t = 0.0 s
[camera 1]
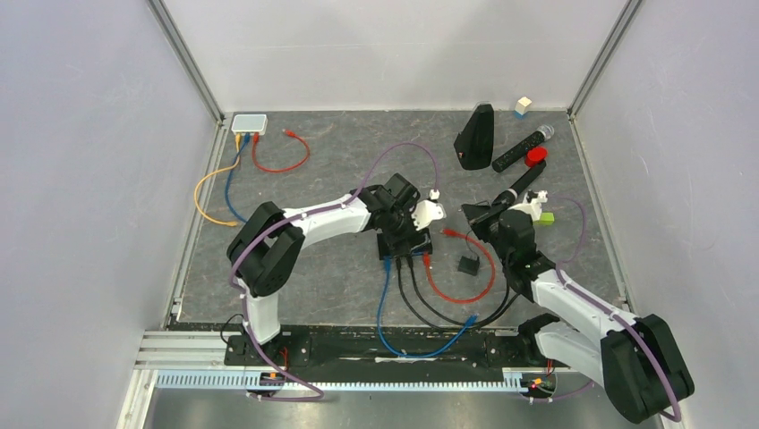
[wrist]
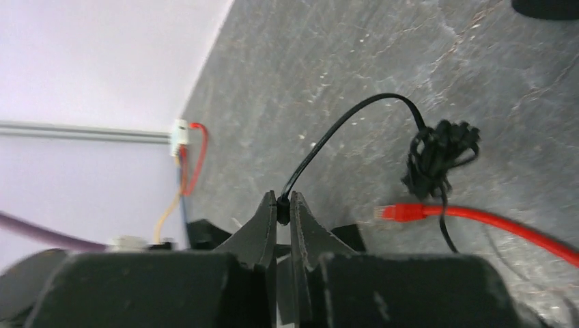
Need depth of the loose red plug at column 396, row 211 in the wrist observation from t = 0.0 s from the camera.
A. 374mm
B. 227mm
B

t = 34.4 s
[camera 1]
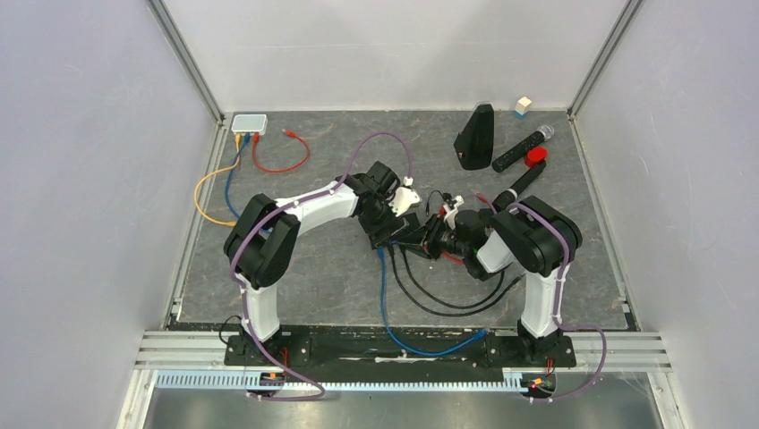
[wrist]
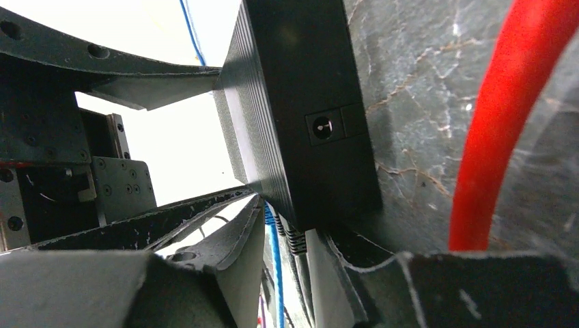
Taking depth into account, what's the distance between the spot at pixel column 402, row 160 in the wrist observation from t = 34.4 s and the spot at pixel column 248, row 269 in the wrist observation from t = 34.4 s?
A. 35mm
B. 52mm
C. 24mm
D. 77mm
B

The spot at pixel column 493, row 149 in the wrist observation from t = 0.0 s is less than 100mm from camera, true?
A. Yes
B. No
B

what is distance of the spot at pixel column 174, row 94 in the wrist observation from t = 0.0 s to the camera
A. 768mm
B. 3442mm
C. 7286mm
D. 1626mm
A

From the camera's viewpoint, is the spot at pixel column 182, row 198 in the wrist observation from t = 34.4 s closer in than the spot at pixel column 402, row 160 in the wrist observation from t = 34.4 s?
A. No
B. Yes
A

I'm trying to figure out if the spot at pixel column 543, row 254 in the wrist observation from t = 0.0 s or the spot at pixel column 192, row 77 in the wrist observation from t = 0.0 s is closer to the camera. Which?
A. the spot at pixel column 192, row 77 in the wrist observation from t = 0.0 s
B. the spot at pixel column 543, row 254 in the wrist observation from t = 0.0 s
B

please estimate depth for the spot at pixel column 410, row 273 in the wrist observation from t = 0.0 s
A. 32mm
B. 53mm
A

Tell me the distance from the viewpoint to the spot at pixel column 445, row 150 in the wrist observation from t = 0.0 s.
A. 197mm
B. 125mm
A

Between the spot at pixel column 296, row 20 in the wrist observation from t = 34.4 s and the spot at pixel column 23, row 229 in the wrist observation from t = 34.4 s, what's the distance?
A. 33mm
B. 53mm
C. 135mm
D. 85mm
C

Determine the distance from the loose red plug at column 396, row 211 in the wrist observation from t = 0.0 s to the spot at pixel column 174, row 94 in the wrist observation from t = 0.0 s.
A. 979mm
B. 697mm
B

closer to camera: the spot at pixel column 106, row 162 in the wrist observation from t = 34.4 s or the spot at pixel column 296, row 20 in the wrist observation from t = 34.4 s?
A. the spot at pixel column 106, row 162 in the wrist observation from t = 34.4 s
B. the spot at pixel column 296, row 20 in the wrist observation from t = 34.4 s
B

